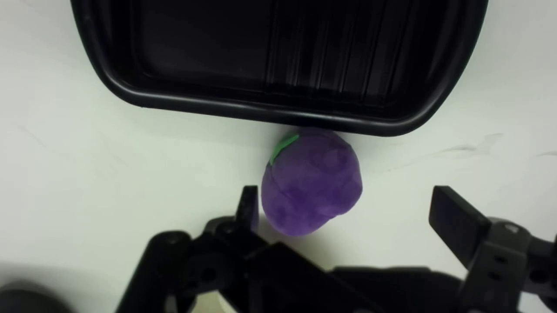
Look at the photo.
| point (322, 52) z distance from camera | 236 mm |
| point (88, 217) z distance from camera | 293 mm |
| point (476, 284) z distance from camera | 80 mm |
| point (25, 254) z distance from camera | 309 mm |
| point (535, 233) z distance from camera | 293 mm |
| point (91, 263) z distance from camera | 311 mm |
